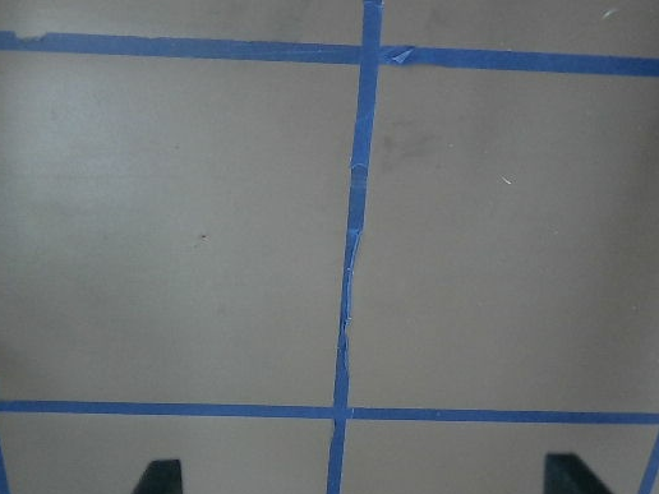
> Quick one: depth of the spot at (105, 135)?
about 33.1 cm
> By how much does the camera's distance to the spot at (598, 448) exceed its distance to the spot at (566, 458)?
about 29.1 cm
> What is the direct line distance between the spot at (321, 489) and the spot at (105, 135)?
about 28.9 cm
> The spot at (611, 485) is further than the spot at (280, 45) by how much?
about 12.7 cm
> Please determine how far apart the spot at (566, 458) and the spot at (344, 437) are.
about 29.4 cm
